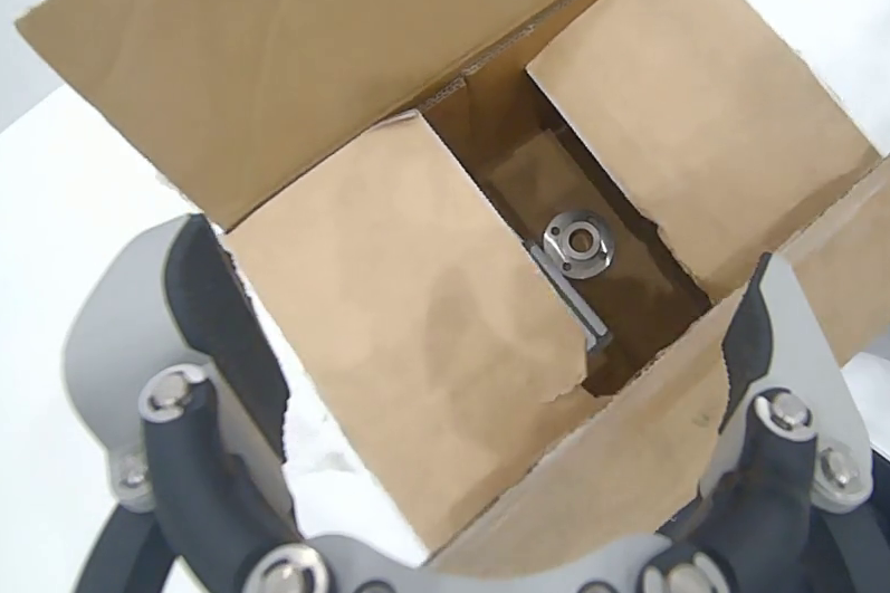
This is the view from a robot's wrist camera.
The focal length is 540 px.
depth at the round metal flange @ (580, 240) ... 42 centimeters.
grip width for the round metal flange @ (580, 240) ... 5 centimeters.
